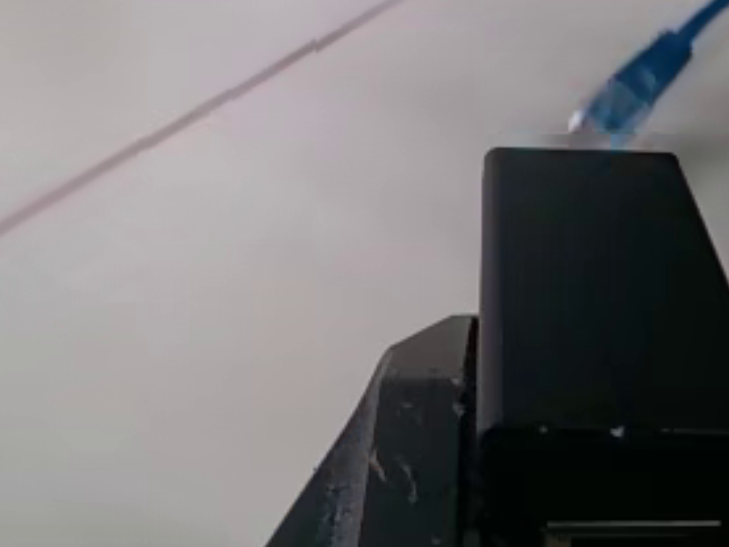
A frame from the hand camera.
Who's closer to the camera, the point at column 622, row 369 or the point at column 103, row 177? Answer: point at column 622, row 369
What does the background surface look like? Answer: It is a plain, pale whitish-grey surface with a thin pinkish line running diagonally across it.
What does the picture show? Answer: A close view of black, scuffed gripper-like parts at the lower right, with a blue cable and its connector above them, against a pale surface crossed by a thin pinkish line.
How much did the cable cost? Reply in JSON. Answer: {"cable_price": null, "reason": "can't tell from the photo"}
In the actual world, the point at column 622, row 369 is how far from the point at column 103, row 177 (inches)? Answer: 5.9
